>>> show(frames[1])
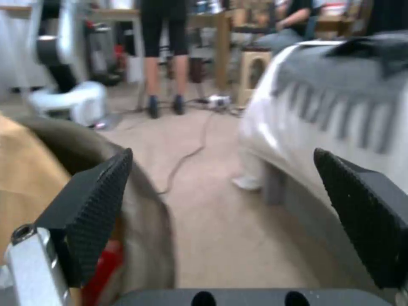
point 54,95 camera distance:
158 cm
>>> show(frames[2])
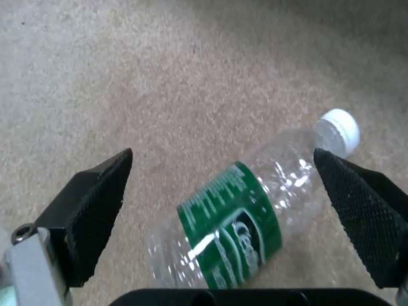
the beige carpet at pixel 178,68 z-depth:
25 cm
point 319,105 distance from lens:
21 cm
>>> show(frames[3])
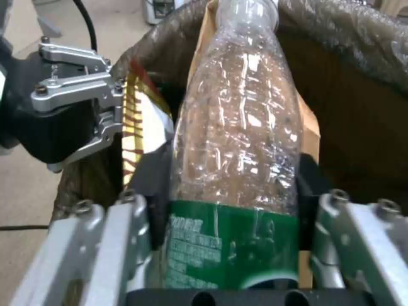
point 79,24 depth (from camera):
174 cm
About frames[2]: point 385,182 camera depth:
8 cm
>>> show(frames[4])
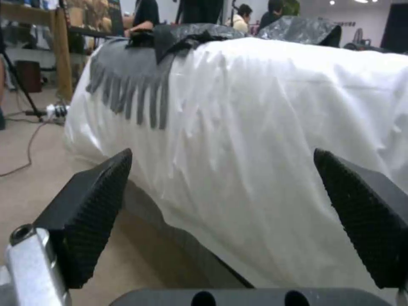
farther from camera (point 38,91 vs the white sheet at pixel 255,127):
Point 38,91
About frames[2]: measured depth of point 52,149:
24 cm
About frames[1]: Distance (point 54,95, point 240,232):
159 cm
